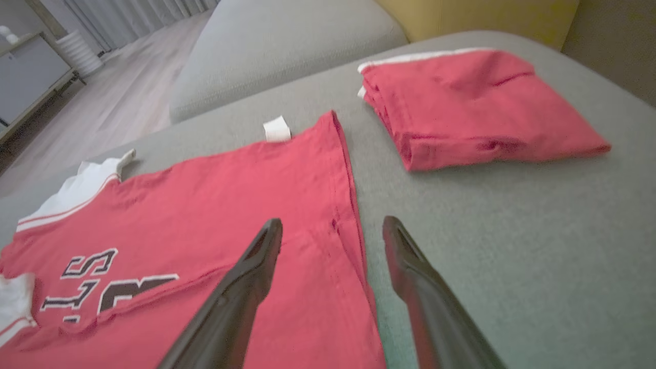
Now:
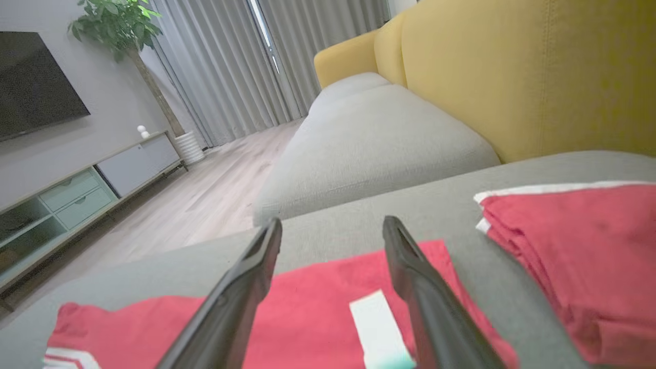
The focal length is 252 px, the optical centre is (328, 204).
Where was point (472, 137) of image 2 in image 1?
[384, 20]
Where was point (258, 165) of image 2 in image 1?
[173, 69]
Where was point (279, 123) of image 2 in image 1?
[190, 14]
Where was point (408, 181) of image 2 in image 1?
[324, 69]
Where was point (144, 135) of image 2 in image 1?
[12, 40]
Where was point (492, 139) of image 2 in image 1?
[404, 23]
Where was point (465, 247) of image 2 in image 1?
[349, 112]
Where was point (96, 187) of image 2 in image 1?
out of view
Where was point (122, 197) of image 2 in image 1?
[10, 124]
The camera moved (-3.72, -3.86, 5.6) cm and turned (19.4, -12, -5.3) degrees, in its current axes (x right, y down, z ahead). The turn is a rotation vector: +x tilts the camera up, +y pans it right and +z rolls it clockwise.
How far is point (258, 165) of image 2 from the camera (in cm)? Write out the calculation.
In image 1: (173, 69)
Lens distortion: small
Without the rotation = (173, 69) rotated by (-19.4, 12, 5.3) degrees = (257, 163)
Disparity in y = 163 − 165 = -2 px, too small to triangulate
Estimated depth ≈ 213.5 cm
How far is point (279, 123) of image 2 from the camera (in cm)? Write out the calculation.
In image 1: (190, 14)
Lens distortion: too large to triangulate
Estimated depth ≈ 361.2 cm
